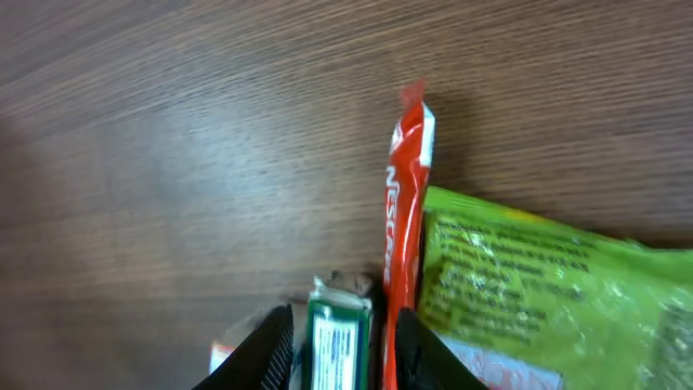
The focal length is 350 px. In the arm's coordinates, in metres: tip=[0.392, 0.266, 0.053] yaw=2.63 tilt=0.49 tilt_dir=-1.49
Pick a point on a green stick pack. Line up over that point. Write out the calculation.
Green stick pack: pixel (338, 324)
Spot straight below the gripper: (375, 280)
Offset right in the image ~ -0.011 m
Offset up in the image ~ -0.013 m
Image right, in the arm's axes = (cos(yaw), sin(yaw)) = (cos(2.63), sin(2.63)) = (-0.872, 0.490)
Image up, in the arm's axes = (-sin(yaw), cos(yaw)) = (-0.490, -0.872)
Move = offset right * image right + offset up * image up = -0.011 * (-0.872, 0.490) + (-0.013) * (-0.490, -0.872) = (0.016, 0.006) m
New position = tip + move = (0.392, 0.266) + (0.016, 0.006) = (0.408, 0.272) m
Length of the move = sqrt(0.016**2 + 0.006**2) = 0.017 m
Already lined up (within 0.02 m)? 0.017 < 0.02, so yes
